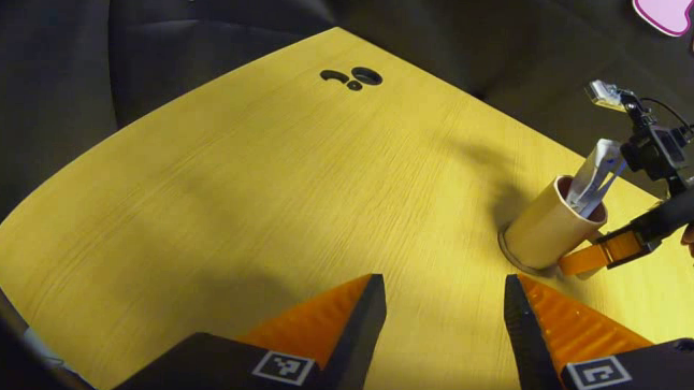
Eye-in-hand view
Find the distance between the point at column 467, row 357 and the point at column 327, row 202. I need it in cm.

24.6

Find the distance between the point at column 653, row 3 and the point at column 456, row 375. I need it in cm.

65.6

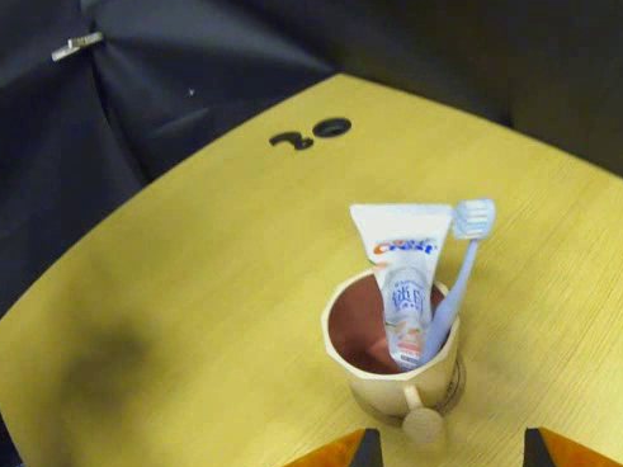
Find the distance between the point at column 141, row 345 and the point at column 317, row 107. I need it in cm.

46.4

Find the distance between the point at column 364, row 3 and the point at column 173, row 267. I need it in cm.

42.2

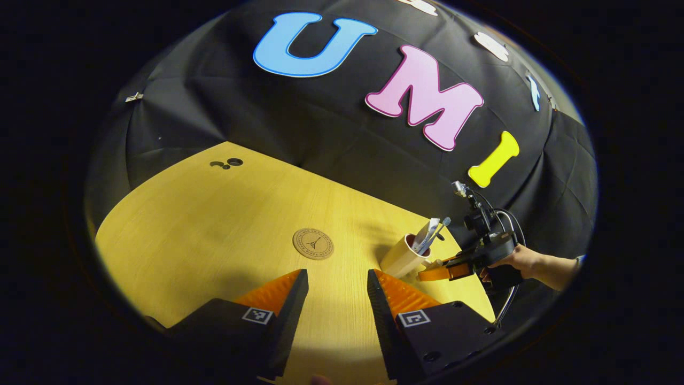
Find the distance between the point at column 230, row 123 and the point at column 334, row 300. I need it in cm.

66.3

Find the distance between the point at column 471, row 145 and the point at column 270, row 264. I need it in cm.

72.7

